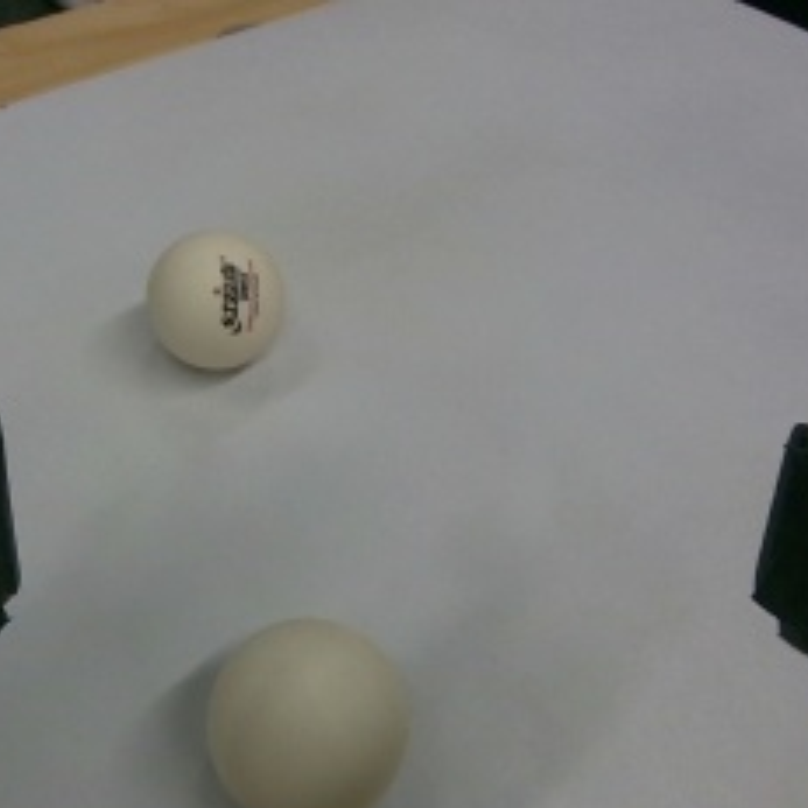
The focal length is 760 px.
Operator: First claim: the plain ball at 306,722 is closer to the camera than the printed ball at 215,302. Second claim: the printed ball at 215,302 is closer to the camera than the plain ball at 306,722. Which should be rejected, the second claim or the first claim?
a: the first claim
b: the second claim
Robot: b: the second claim
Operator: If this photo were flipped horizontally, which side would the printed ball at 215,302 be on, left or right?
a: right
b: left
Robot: a: right
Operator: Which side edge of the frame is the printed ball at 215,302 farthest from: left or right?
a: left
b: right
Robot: b: right
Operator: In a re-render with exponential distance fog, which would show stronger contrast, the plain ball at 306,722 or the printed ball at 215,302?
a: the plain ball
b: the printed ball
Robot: a: the plain ball
